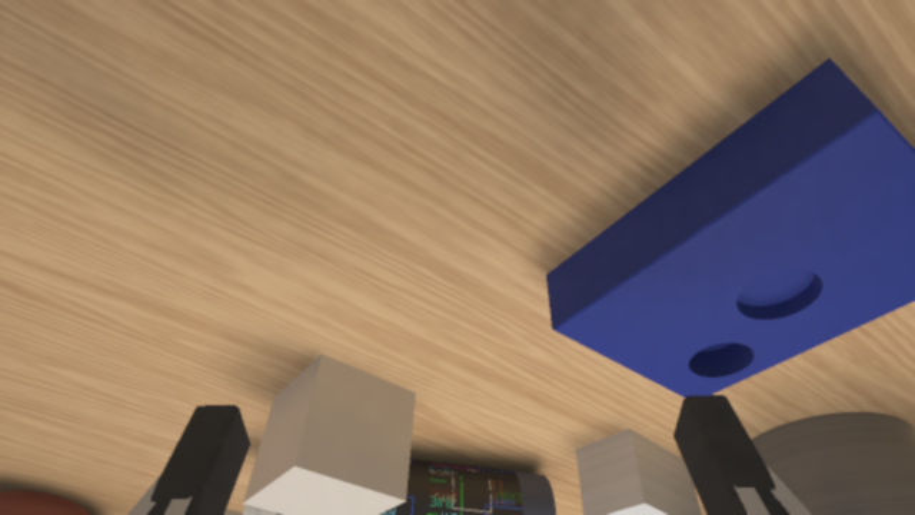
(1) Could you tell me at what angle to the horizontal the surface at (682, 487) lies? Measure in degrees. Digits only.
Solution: 90
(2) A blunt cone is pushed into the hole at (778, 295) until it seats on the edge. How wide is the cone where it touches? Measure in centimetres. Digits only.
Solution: 2.0
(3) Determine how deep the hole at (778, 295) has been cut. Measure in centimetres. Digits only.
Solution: 0.5
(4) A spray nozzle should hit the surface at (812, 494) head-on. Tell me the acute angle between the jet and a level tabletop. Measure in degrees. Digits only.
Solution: 3
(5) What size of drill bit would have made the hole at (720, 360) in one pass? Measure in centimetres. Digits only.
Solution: 1.8
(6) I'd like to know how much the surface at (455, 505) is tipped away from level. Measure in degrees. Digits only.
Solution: 86
